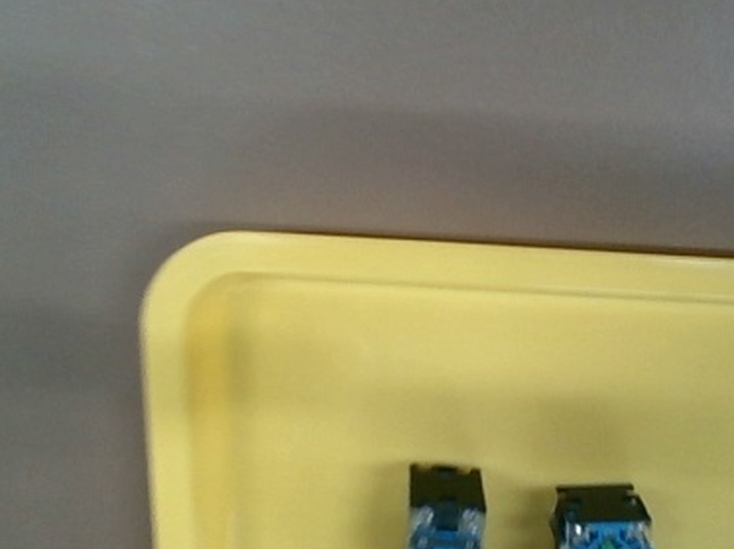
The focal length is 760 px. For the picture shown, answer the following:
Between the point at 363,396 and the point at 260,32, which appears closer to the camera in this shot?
the point at 260,32

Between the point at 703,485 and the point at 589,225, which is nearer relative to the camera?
the point at 589,225

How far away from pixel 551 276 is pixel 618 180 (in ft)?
0.158

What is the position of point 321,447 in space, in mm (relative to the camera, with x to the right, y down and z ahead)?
(-18, 70, 308)

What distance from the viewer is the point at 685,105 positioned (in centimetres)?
26.3

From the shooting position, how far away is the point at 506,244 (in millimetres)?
282

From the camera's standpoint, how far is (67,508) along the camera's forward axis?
325 millimetres

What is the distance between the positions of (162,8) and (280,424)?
159mm

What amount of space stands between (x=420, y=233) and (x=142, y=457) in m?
0.147

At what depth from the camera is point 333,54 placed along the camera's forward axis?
269 mm

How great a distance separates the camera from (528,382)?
294 mm

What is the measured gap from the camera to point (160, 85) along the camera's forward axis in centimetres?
27.6

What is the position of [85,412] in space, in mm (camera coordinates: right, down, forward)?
(-112, 56, 312)

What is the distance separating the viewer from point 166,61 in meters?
0.274

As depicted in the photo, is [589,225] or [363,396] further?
[363,396]

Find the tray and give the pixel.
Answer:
[284,420]

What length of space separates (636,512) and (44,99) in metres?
0.267

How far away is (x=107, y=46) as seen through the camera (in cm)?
27.4
